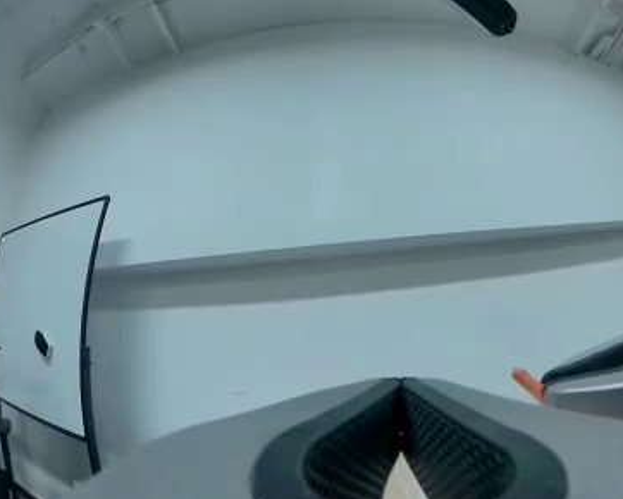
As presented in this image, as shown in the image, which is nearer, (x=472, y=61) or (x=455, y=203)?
(x=455, y=203)

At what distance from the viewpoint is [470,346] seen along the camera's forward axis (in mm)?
760

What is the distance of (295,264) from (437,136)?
2.546ft

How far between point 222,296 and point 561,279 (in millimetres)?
1380

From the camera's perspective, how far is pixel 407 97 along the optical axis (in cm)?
102.6

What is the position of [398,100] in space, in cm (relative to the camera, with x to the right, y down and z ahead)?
(35.7, -68.1, 102.7)

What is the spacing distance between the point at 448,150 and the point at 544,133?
0.549 metres

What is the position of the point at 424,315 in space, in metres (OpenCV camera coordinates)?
(0.387, 0.240, 0.838)

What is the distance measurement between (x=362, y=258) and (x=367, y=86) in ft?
2.695

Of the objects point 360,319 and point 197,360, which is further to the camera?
point 197,360

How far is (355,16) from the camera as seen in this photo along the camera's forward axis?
4.327ft

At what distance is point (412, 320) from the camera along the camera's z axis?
844mm

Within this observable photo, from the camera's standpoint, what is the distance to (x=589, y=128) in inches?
30.39

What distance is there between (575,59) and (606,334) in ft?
6.272

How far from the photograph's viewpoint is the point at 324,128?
41.33 inches

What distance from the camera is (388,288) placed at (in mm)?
901

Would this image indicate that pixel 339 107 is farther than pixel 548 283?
Yes

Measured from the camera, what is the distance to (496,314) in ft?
2.503

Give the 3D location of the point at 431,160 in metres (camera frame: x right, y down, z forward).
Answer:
(0.445, -0.350, 0.891)

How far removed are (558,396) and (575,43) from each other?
2.499m

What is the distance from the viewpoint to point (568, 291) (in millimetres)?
694
